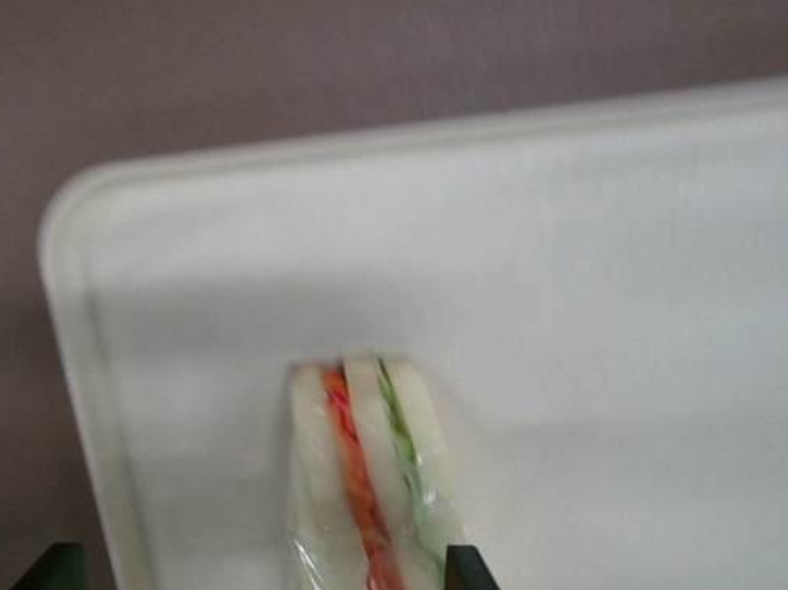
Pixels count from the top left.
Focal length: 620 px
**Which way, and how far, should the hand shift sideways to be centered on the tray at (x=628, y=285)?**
right by 126 millimetres

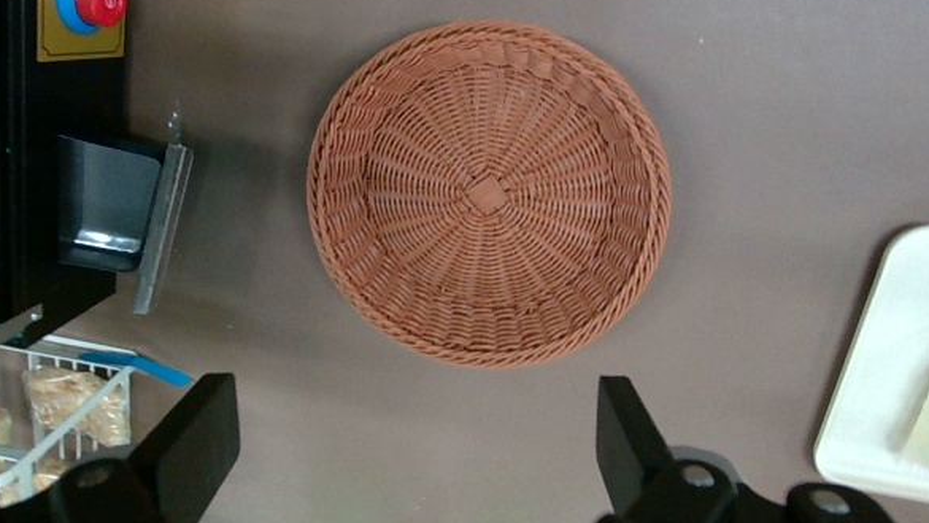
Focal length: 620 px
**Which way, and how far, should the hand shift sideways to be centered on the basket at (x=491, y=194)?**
right by 35 millimetres

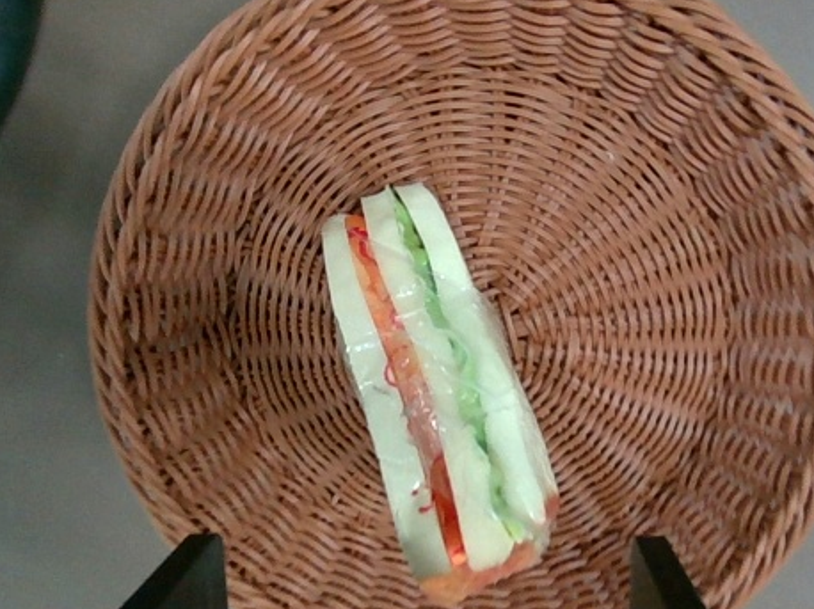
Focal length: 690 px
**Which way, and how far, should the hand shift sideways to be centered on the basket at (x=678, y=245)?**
right by 92 millimetres

